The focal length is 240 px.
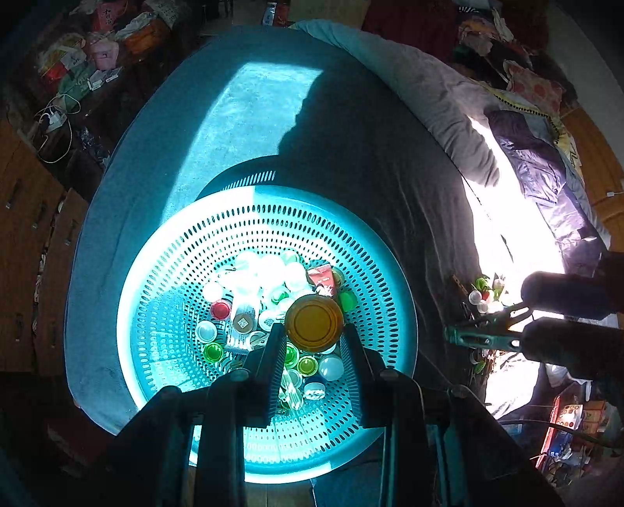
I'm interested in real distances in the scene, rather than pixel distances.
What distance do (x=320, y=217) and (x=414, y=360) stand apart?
0.702ft

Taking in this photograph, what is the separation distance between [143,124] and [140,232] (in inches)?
12.03

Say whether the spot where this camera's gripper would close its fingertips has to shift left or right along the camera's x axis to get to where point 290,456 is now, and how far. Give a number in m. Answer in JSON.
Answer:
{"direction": "left", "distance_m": 0.025}

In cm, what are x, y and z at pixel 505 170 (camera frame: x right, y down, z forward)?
(52.8, -26.8, 45.4)

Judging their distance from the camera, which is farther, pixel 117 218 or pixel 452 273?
pixel 452 273

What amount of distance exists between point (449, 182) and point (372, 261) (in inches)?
15.88

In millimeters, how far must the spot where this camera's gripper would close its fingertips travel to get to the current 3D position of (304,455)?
195

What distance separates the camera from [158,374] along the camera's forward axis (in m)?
0.22

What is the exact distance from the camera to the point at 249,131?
0.43 metres

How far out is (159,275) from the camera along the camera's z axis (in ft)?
0.81

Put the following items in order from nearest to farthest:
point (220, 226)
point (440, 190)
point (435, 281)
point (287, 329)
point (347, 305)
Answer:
point (287, 329)
point (220, 226)
point (347, 305)
point (435, 281)
point (440, 190)

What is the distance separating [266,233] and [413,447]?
0.31m

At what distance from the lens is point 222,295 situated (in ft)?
1.05

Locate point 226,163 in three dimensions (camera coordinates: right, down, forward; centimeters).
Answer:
(-16.3, -19.6, 39.6)

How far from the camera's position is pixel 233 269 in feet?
1.09

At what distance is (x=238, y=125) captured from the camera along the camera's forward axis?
1.398ft

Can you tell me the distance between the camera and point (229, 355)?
1.006ft

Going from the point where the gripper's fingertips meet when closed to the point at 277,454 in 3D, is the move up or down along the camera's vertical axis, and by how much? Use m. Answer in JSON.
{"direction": "down", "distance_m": 0.182}

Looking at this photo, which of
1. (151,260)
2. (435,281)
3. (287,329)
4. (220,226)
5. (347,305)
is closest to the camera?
(287,329)

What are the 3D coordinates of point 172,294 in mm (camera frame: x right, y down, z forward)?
(-189, 36, 279)

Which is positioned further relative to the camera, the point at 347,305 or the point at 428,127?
the point at 428,127

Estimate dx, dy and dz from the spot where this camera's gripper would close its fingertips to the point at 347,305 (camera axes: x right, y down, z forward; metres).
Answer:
(0.050, 0.019, 0.208)

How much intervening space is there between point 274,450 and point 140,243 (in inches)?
14.56

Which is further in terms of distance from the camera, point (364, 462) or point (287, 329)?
point (364, 462)

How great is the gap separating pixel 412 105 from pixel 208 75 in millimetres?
594

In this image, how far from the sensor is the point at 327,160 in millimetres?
445

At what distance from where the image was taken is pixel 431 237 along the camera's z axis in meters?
0.44
